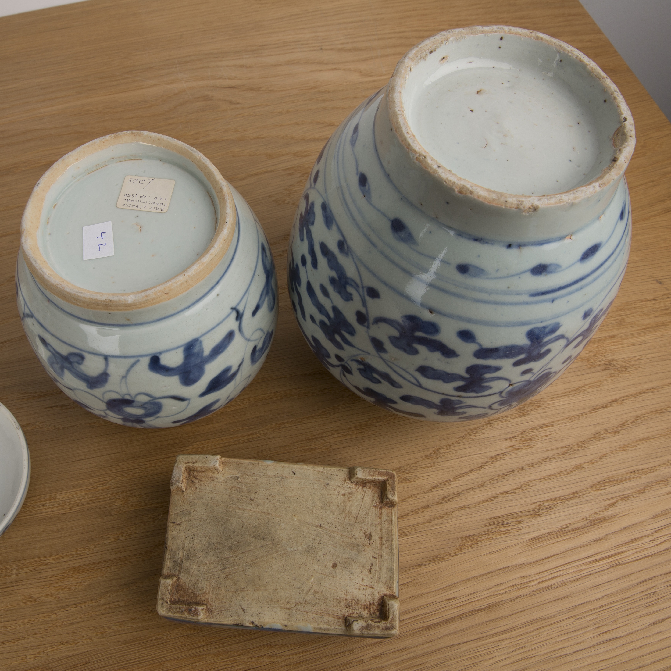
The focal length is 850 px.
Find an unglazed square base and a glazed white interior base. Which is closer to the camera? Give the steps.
Unglazed square base: at (282, 547), depth ≈ 47.8 cm
Glazed white interior base: at (510, 114), depth ≈ 39.7 cm
Compare the depths: 39.7 < 47.8
Answer: glazed white interior base
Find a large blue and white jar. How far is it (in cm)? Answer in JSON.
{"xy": [465, 225], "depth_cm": 37.3}
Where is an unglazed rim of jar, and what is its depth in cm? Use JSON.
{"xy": [492, 194], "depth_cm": 36.1}
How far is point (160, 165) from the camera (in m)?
0.469
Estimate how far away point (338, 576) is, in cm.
47.1
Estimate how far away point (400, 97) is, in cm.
38.4
